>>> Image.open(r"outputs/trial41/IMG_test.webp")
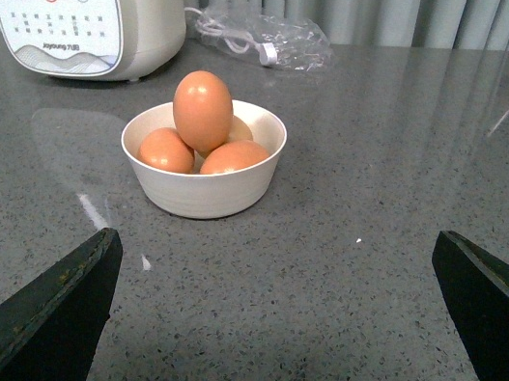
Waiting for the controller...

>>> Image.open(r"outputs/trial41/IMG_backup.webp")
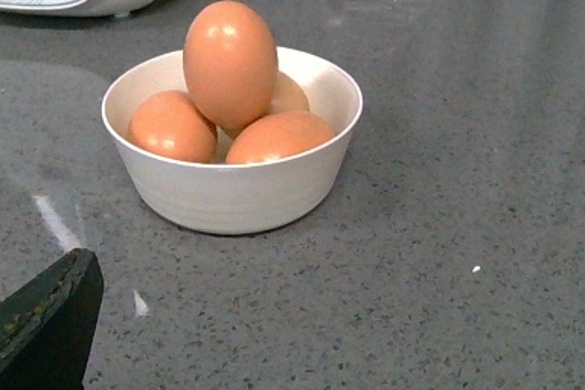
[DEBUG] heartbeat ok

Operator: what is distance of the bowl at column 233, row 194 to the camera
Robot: The depth is 0.247m.
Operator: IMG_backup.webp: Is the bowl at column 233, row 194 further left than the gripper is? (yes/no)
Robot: yes
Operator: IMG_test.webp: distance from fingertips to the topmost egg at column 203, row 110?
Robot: About 0.173m from the topmost egg at column 203, row 110.
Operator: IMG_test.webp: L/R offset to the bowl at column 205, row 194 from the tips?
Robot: It's 0.030m to the left.
